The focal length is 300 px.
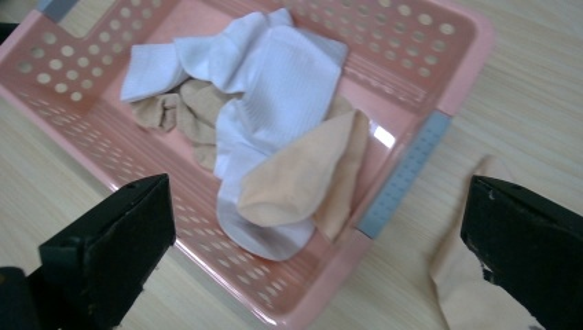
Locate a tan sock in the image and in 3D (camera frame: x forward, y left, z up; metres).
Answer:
(303,180), at (0.215, -0.009, -0.012)

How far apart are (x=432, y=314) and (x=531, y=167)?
0.134 meters

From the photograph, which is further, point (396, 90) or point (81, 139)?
point (396, 90)

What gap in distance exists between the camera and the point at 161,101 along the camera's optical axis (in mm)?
262

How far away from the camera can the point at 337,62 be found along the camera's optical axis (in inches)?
10.22

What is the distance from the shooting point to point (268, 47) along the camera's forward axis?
0.840 feet

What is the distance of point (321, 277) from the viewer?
0.151m

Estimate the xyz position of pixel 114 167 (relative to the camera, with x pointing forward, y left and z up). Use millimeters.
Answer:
(206, 122, -2)

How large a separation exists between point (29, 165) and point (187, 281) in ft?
0.667

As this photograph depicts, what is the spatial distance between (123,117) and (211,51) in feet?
0.376

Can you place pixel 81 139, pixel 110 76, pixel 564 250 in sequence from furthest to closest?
pixel 110 76 > pixel 81 139 > pixel 564 250

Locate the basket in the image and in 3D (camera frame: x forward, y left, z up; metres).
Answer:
[70,62], at (0.258, 0.192, 0.089)

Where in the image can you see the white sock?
(275,90)

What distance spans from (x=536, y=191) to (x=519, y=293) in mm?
202

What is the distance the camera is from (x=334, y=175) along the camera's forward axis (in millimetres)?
216

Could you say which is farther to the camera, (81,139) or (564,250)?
(81,139)

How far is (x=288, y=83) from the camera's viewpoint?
248mm

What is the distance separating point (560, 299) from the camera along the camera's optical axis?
5.9 cm

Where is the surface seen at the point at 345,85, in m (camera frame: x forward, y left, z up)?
(0.261, -0.048, 0.069)

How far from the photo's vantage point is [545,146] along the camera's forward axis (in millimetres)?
228
